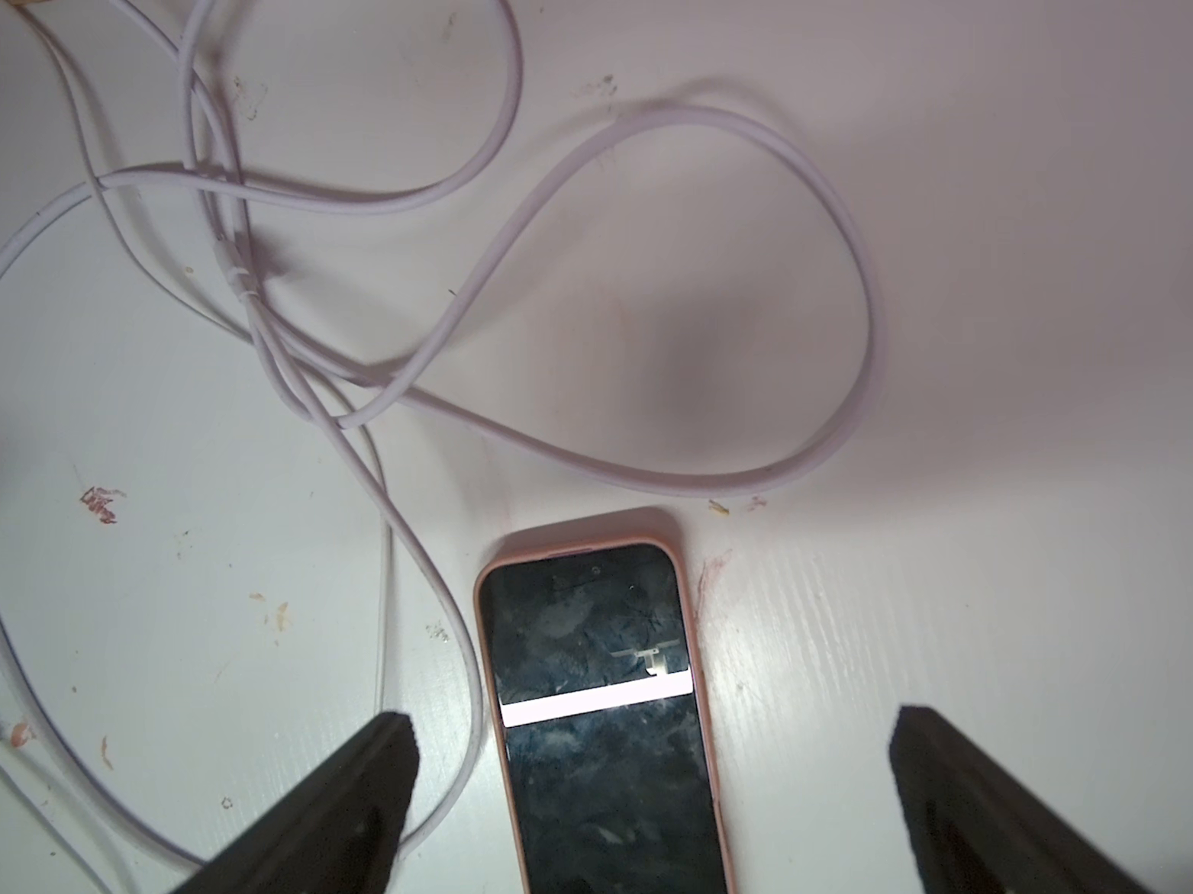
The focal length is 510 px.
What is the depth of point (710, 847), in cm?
18.1
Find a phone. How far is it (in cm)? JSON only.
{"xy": [587, 631], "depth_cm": 17.9}
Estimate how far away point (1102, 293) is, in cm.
17.1
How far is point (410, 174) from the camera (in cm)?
18.3
